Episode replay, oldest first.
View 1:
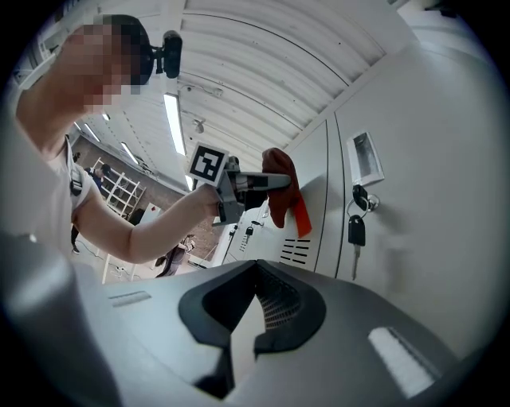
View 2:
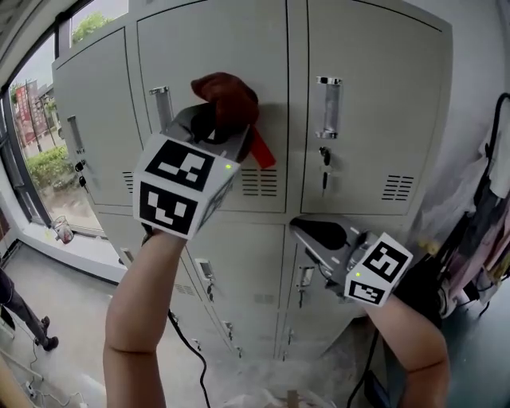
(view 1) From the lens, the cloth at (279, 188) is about 0.23 m away.
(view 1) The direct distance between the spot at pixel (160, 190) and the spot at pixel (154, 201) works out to 0.61 m.
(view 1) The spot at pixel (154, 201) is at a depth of 4.14 m.
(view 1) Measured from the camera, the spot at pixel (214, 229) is 5.06 m away.
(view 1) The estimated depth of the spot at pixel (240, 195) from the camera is 0.25 m.
